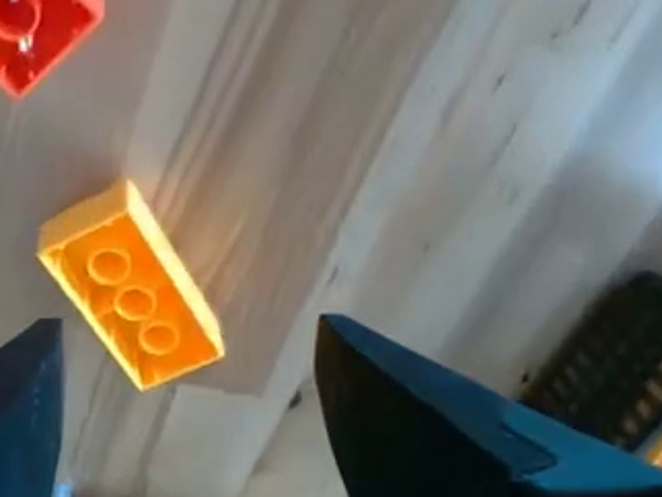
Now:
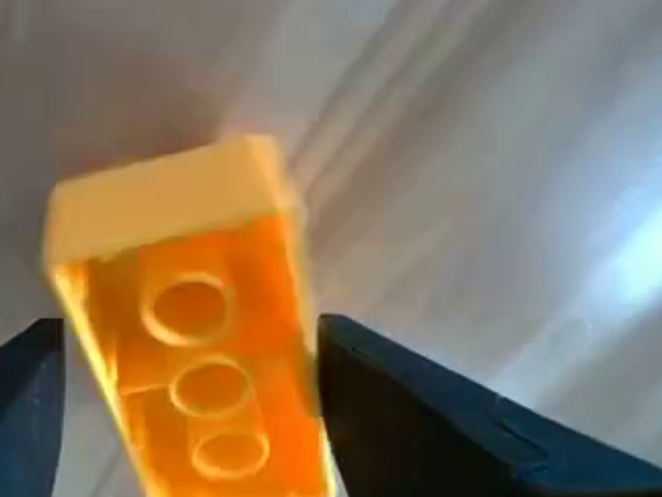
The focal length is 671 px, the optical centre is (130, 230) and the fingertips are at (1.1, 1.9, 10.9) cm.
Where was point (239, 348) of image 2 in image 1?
[139, 279]
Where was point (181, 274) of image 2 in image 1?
[99, 249]
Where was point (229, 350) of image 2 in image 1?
[135, 281]
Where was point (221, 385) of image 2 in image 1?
[138, 300]
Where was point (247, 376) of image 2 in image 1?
[149, 293]
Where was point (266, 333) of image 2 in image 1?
[148, 270]
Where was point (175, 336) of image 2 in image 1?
[107, 280]
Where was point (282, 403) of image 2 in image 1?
[169, 301]
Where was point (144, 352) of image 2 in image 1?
[98, 292]
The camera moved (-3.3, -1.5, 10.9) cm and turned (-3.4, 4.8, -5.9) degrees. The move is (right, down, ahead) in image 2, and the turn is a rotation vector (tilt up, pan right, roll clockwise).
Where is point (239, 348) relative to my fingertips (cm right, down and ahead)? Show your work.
Match in image 1: (139, 279)
Lens distortion: small
With the camera's turn undone = (139, 279) rotated by (3.4, -4.8, 5.9) degrees = (80, 237)
Disparity in x = 80 - 239 = -159 px
Pixels from centre = 80 - 130 = -50 px
Depth = (focal length · move right - pixels from centre · move ahead) / disparity = (671 · (-3.3) - (-50) · 10.9) / (-159) = (-2214.3 - (-545)) / (-159) = -1669.3 / (-159) = 10.5 cm
Right of the camera = (x - centre x) · depth / focal length = (239 - 130) · 10.5 / 671 = 1.7 cm
Down from the camera = (y - centre y) · depth / focal length = (348 - 230) · 10.5 / 671 = 1.8 cm
From the fingertips = (right, down, depth) - fingertips = (1.7, 1.8, 10.5) - (1.1, 1.9, 10.9) = (0.6, -0.1, -0.4) cm
Between the fingers? yes
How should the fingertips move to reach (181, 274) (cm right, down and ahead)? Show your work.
Match in image 1: (99, 249)
Lens distortion: small
With the camera's turn undone = (99, 249) rotated by (3.4, -4.8, 5.9) degrees = (43, 203)
Disparity in x = 43 - 181 = -138 px
Pixels from centre = 43 - 130 = -87 px
Depth = (focal length · move right - pixels from centre · move ahead) / disparity = (671 · (-3.3) - (-87) · 10.9) / (-138) = (-2214.3 - (-948.3)) / (-138) = -1266 / (-138) = 9.2 cm
Right of the camera = (x - centre x) · depth / focal length = (181 - 130) · 9.2 / 671 = 0.7 cm
Down from the camera = (y - centre y) · depth / focal length = (274 - 230) · 9.2 / 671 = 0.6 cm
From the fingertips = (right, down, depth) - fingertips = (0.7, 0.6, 9.2) - (1.1, 1.9, 10.9) = (-0.4, -1.3, -1.7) cm
Between the fingers? no
